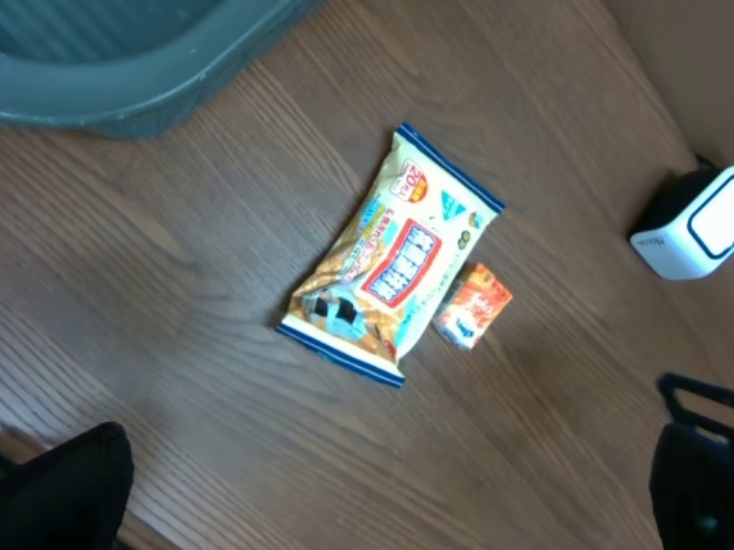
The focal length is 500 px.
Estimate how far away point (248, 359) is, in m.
0.441
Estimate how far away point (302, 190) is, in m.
0.454
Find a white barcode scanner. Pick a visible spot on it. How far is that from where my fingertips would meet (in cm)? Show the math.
Where the fingertips would meet: at (378, 452), depth ≈ 9.5 cm
White barcode scanner: at (705, 214), depth ≈ 55.0 cm
Forward = object depth − fingertip depth = 55.0 − 9.5 = 45.5 cm
Right of the fingertips ≈ 36.1 cm
Down from the fingertips ≈ -10.3 cm
Distance = √(forward² + right² + down²) = √(45.5² + 36.1² + (-10.3)²) = 59.0 cm
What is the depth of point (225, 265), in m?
0.431
